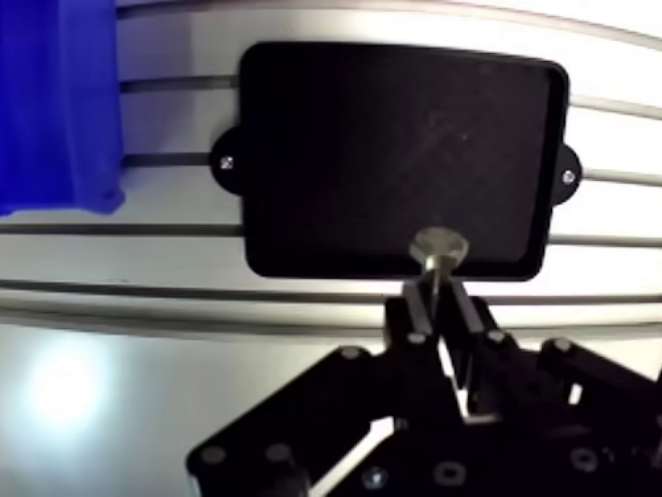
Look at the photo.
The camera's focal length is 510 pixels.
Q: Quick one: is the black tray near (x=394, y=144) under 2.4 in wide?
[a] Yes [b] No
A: [b]
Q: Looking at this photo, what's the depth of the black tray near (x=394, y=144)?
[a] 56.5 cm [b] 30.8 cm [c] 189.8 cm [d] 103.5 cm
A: [b]
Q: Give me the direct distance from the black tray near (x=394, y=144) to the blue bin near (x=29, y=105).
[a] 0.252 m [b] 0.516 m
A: [a]
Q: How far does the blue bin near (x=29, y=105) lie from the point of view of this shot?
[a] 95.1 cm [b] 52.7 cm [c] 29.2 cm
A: [c]
